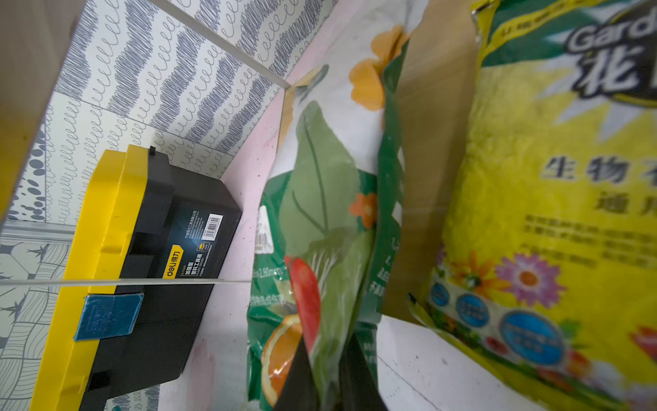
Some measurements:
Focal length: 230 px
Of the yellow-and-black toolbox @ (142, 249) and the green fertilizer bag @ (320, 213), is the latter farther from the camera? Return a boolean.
false

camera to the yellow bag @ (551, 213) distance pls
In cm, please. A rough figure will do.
7 cm

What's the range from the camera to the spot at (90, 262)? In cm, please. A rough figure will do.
29 cm

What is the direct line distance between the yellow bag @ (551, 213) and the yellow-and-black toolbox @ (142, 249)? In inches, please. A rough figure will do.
16 in

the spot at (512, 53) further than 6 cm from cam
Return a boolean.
true

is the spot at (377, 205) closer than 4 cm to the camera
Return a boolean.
false

